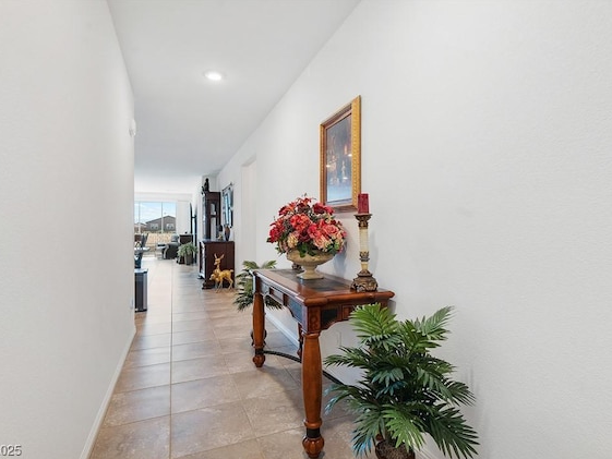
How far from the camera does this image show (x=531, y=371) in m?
1.06

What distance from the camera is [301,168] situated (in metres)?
2.98

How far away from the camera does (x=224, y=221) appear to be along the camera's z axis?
24.1ft

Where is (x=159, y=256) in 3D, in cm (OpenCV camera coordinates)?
(-554, 104, 1253)

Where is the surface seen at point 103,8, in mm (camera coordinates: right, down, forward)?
(-1200, -1310, 1963)

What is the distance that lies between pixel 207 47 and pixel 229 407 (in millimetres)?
2568

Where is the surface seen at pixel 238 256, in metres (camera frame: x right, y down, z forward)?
(-1.24, 0.50, 6.05)

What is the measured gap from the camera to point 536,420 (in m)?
1.05

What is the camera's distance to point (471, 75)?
51.0 inches

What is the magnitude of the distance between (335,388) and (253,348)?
6.20 feet

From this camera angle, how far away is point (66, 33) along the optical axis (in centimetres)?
138

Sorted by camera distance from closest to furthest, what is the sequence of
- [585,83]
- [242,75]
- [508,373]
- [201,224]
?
[585,83] < [508,373] < [242,75] < [201,224]

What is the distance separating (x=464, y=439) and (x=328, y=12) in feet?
7.87

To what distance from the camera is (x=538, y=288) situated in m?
1.04

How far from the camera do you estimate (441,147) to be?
1439mm

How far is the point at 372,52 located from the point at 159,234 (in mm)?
14104

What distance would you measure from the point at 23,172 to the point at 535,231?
1597 mm

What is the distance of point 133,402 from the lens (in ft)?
6.87

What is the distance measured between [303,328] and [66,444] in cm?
107

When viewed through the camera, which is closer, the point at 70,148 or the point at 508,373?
the point at 508,373

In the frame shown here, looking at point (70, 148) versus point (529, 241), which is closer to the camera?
point (529, 241)

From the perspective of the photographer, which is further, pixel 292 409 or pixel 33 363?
pixel 292 409

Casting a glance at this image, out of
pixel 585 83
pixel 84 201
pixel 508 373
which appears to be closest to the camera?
pixel 585 83
